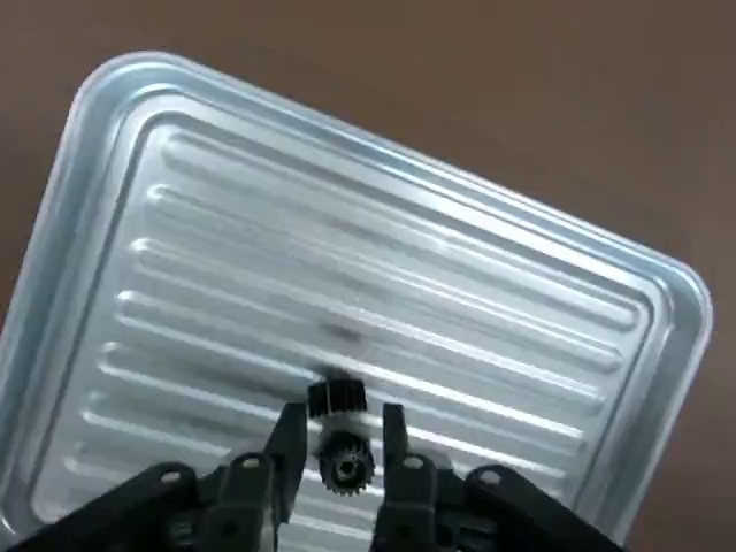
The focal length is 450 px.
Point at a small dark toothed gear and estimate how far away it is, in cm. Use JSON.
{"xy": [343, 467], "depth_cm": 17.2}
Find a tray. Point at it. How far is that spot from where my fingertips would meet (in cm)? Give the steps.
Where the fingertips would meet: at (346, 427), depth ≈ 15.6 cm
Tray: at (380, 207), depth ≈ 17.0 cm
Ahead = object depth - fingertip depth = 17.0 - 15.6 = 1.4 cm
Right of the fingertips ≈ 1.2 cm
Down from the fingertips ≈ -7.9 cm
Straight-line distance = sqrt(ahead^2 + right^2 + down^2) = sqrt(1.4^2 + 1.2^2 + (-7.9)^2) = 8.1 cm
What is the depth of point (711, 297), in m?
0.198
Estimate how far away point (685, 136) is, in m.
0.186
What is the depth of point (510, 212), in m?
0.173
